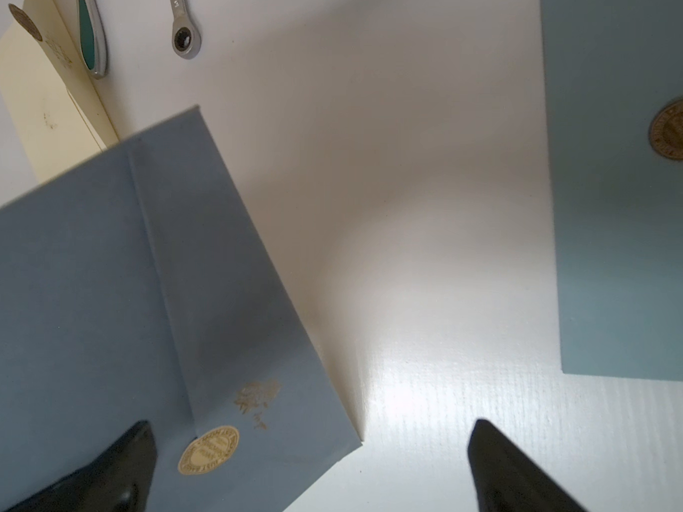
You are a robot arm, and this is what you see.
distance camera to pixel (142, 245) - 84 mm
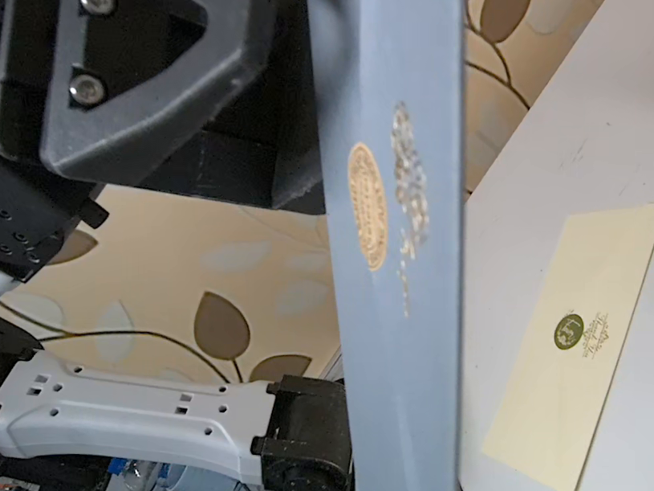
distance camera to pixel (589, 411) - 354 mm
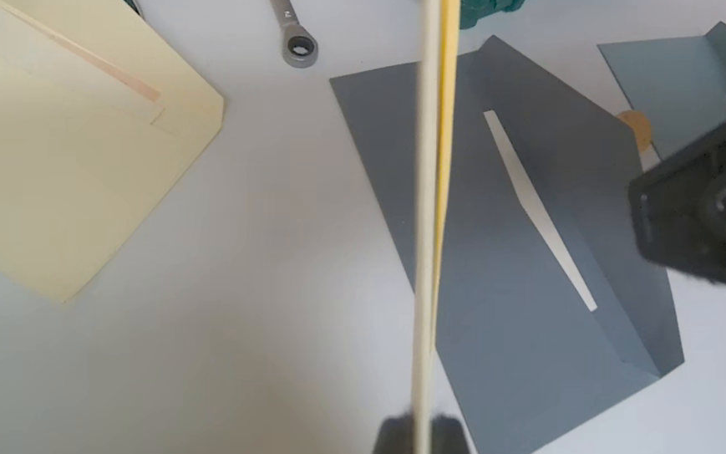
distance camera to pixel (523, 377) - 285 mm
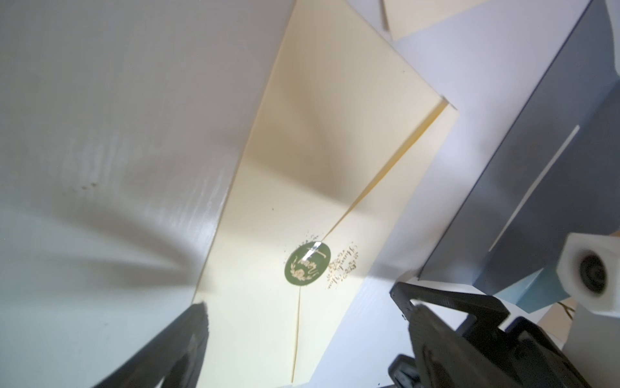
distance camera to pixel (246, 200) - 100 mm
